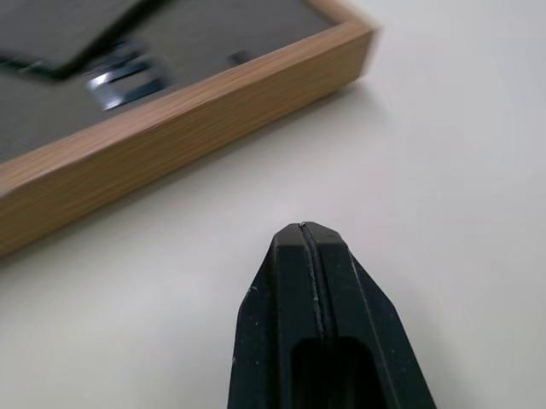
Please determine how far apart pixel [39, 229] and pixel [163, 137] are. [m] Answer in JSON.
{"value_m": 0.050}
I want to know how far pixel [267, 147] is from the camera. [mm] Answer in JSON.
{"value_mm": 133}
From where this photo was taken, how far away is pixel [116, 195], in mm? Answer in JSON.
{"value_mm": 118}
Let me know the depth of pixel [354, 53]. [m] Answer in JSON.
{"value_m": 0.135}
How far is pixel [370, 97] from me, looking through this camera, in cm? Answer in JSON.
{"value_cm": 14.7}
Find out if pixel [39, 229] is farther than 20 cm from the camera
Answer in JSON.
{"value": false}
